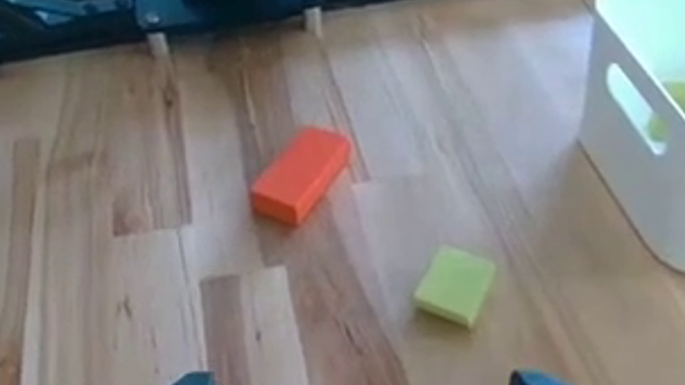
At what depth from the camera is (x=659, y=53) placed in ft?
1.403

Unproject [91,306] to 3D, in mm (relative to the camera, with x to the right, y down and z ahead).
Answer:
(-127, 57, 360)

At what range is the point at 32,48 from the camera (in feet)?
1.677

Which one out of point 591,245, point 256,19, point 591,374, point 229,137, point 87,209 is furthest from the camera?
point 256,19

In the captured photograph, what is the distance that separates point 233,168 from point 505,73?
185 mm

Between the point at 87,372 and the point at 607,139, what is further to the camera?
the point at 607,139

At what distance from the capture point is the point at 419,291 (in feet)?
1.118

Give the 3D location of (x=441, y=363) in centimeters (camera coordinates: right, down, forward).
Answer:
(4.5, 7.8, 33.2)

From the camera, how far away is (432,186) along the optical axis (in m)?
0.414

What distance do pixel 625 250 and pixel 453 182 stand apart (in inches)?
3.79

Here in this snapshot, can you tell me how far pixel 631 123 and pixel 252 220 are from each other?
0.648ft

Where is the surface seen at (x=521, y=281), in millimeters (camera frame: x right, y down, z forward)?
(87, 45, 364)

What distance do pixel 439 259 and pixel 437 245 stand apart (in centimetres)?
2.8

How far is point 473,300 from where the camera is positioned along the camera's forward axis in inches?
13.31

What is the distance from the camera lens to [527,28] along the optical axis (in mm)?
519

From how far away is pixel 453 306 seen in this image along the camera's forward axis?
0.335 meters

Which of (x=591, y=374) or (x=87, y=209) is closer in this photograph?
(x=591, y=374)

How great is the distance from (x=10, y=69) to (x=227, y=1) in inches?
6.23

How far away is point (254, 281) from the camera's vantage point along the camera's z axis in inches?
14.51

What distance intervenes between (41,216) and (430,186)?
8.63 inches

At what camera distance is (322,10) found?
0.539 m

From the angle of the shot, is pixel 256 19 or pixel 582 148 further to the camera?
pixel 256 19

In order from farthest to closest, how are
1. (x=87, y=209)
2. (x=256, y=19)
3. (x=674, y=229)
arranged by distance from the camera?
(x=256, y=19)
(x=87, y=209)
(x=674, y=229)
